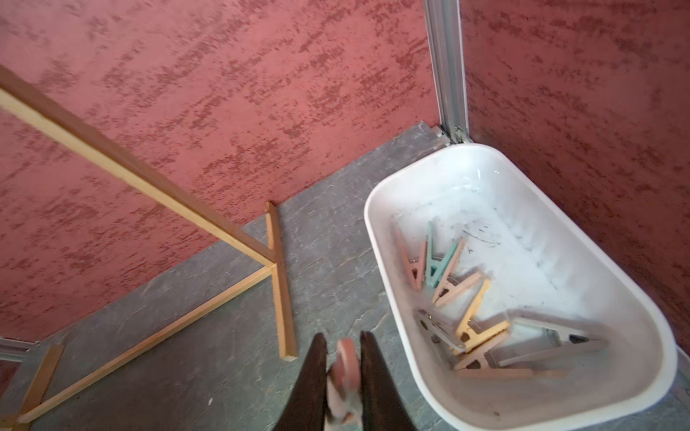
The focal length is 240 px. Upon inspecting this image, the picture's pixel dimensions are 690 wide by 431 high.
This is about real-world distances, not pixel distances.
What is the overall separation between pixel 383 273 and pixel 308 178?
0.899 feet

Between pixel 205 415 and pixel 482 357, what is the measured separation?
352mm

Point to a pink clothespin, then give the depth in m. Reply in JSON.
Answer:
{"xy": [345, 367], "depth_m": 0.073}

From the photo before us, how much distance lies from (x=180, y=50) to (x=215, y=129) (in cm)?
10.0

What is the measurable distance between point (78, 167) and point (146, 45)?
0.737 ft

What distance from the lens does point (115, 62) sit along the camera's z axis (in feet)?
0.954

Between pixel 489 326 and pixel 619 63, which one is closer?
pixel 619 63

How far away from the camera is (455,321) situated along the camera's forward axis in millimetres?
247

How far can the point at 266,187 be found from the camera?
463mm

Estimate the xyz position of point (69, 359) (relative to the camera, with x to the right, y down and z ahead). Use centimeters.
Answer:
(-59.6, 30.5, 53.1)

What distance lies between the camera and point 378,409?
5.9cm

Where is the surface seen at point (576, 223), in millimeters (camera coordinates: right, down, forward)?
(262, 14, 267)

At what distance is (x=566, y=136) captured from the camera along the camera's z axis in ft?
0.759

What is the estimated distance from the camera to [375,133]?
0.435m

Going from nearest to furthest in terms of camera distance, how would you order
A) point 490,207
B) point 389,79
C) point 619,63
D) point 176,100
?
point 619,63
point 490,207
point 176,100
point 389,79

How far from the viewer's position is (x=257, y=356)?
33.6 cm

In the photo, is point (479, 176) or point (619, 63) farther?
point (479, 176)

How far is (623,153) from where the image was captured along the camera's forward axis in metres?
0.186
